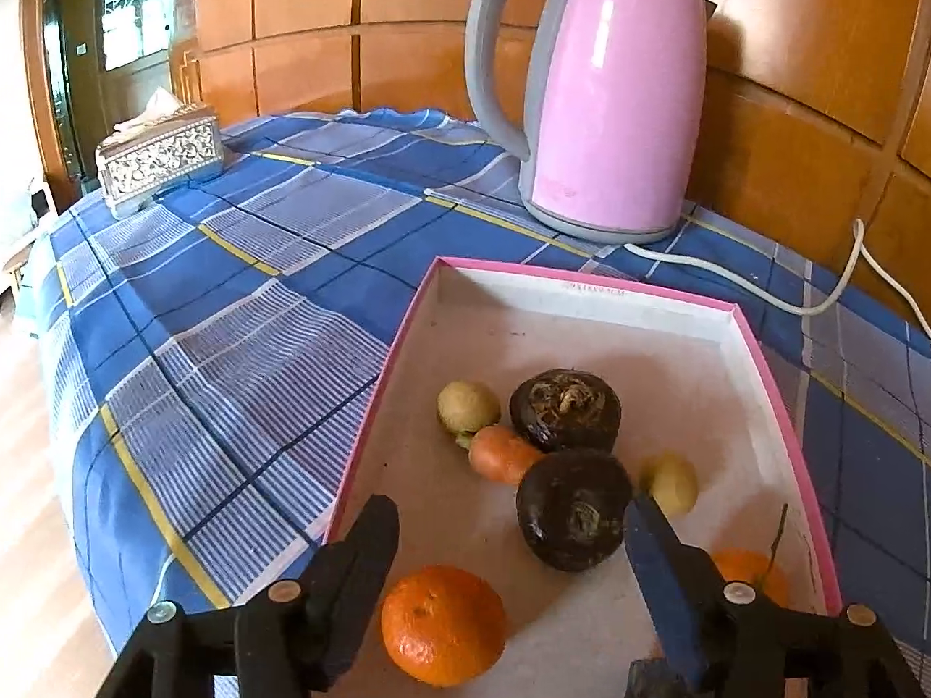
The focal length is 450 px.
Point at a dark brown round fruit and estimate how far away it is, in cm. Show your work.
Location: (575, 496)
Edges: (557, 568), (584, 449)
Span in pixels = √((584 − 557)² + (568 − 449)²) = 122 px
Physical span ≈ 4.2 cm
Distance = focal length × physical span ÷ span in pixels = 450 × 4.2 ÷ 122 = 15.5 cm
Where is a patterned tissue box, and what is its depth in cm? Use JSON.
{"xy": [165, 159], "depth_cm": 35.4}
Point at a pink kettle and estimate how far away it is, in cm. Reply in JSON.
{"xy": [615, 81], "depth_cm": 24.6}
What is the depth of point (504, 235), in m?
0.326
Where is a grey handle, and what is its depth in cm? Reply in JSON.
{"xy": [486, 3], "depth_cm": 21.7}
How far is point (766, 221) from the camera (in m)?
0.403
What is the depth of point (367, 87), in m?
0.584
